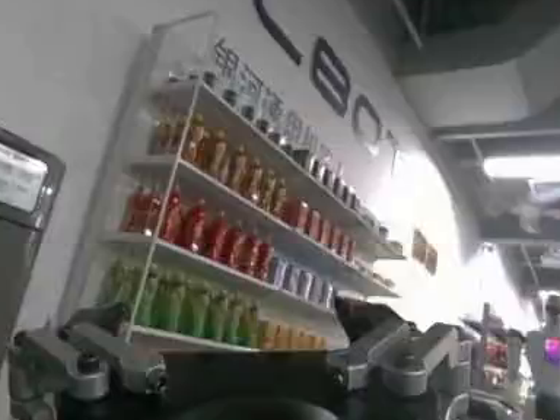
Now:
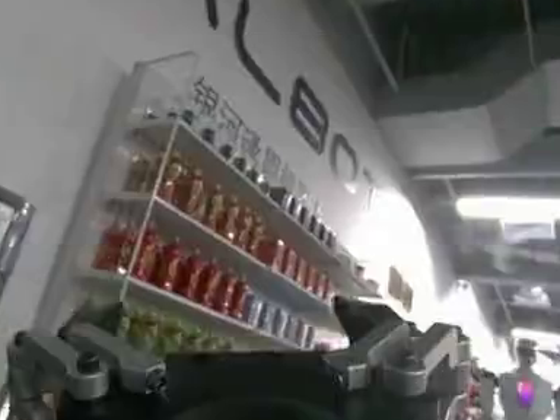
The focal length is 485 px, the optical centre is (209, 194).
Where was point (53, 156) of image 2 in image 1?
[77, 122]
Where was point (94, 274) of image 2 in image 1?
[121, 237]
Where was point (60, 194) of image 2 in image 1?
[86, 160]
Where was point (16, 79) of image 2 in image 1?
[38, 45]
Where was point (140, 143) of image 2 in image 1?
[162, 107]
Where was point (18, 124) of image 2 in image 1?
[42, 91]
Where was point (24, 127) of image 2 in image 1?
[47, 93]
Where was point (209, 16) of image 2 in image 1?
out of view
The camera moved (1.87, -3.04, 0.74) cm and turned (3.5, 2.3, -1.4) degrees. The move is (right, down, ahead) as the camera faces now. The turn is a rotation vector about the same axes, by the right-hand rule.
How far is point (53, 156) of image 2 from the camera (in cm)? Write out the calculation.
Match in image 1: (77, 122)
Lens distortion: small
Corrected for the turn = (77, 122) rotated by (-3.5, -2.3, 1.4) degrees = (58, 148)
Disparity in y = 148 - 156 = -8 px, too small to triangulate
Depth by eye: about 173.7 cm
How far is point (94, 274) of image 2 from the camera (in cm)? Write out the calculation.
Match in image 1: (121, 237)
Lens distortion: small
Corrected for the turn = (121, 237) rotated by (-3.5, -2.3, 1.4) degrees = (99, 265)
Disparity in y = 265 - 274 = -9 px, too small to triangulate
Depth by eye: about 175.8 cm
